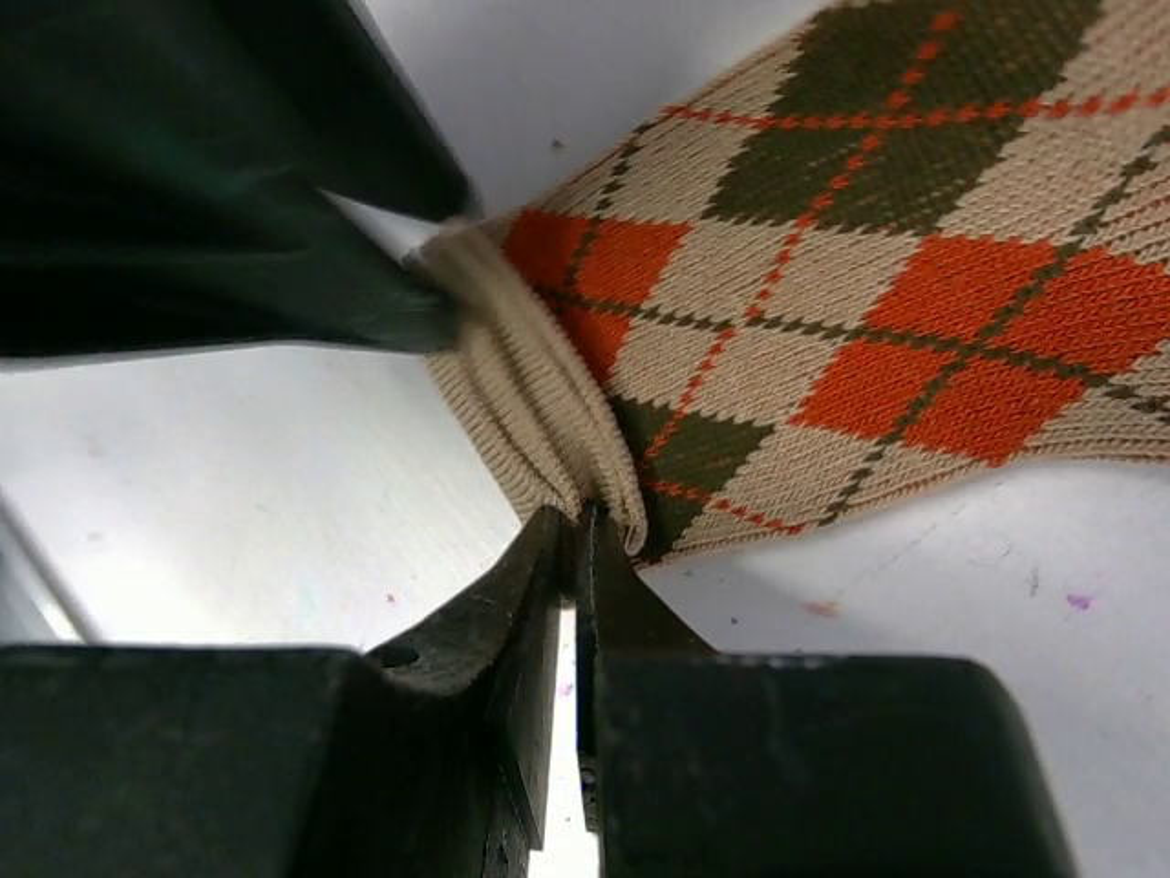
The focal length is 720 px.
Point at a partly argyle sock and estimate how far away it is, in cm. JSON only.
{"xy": [863, 278], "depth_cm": 11.3}
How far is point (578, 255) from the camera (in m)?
0.14
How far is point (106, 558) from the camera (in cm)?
27.3
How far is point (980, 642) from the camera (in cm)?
12.3
